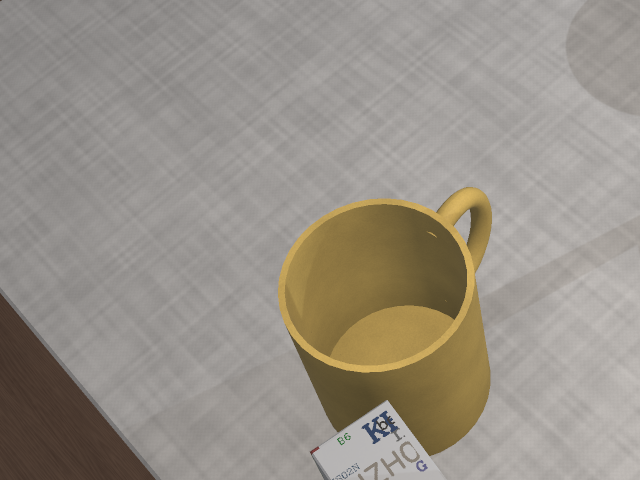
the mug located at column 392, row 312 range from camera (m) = 0.613
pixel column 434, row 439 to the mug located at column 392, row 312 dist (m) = 0.078
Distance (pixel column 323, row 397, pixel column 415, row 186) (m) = 0.152
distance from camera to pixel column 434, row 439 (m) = 0.560
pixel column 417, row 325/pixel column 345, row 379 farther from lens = pixel column 417, row 325
